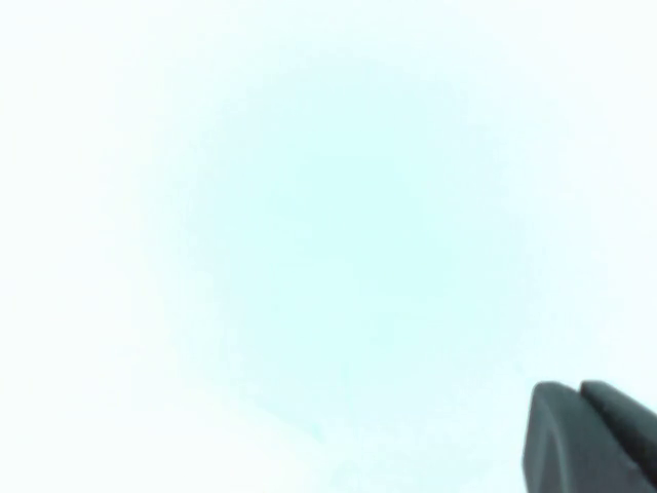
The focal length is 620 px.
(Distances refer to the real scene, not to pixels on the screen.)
line length the spot at [237, 441] to the spot at [541, 209]	353mm
line length the spot at [616, 239] to the spot at [141, 421]	467mm
line length the spot at [630, 289] to the spot at [404, 273]	201mm
